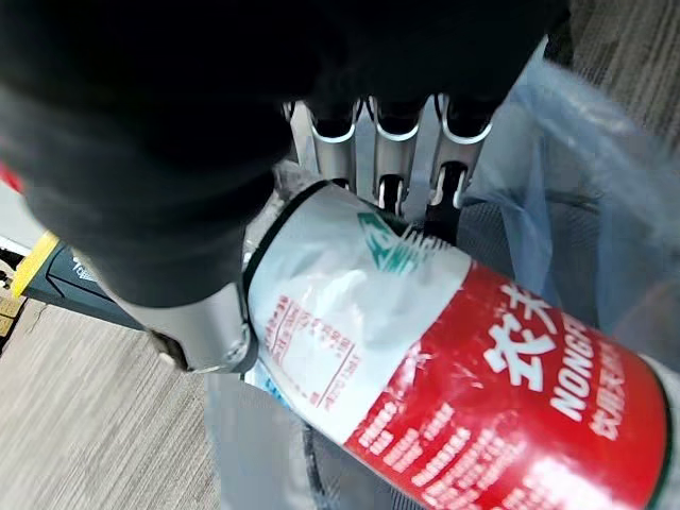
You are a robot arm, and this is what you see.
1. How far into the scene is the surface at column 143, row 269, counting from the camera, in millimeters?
63
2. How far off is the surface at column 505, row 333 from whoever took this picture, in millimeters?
74
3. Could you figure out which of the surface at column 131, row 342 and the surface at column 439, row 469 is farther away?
surface at column 131, row 342
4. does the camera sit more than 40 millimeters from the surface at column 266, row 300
yes
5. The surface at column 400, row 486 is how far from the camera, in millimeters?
75
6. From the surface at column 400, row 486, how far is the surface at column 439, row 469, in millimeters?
11
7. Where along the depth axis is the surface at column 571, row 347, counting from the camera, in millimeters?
73
